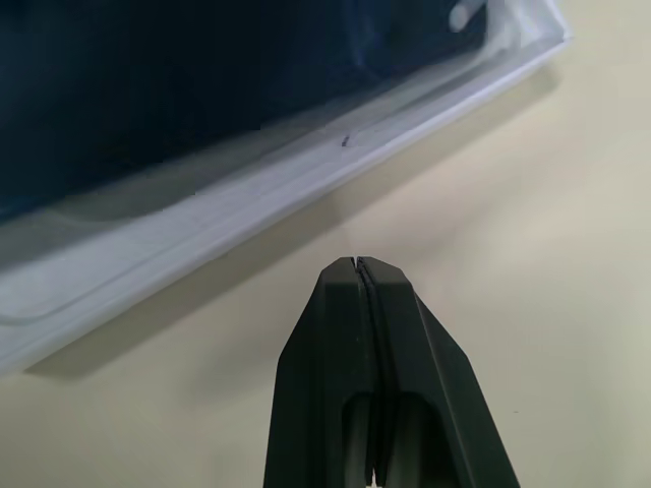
distance from camera to pixel 215,172? (in cm) Reply in plain English.
In this image, the depth of pixel 215,172 is roughly 10.6 cm.
Judge whether pixel 130,345 lies more than 20 cm away from the camera.
No.
what depth is pixel 368,461 at
(in cm) Reply in plain English.
The distance from the camera to pixel 368,461 comes out to 6.2 cm.
Can you tell how far pixel 474,298 is from the camera? (in cm) Reply in plain English.
The camera sees pixel 474,298 at a depth of 11.5 cm.
Any idea how far pixel 454,363 is from pixel 474,298? (in cm) Reply in plain English.
The straight-line distance between pixel 454,363 and pixel 474,298 is 5.4 cm.
I need the actual distance from pixel 295,246 to pixel 368,461, not the on-screen one. (in cm) Reply in plain English.
The distance from pixel 295,246 to pixel 368,461 is 6.0 cm.
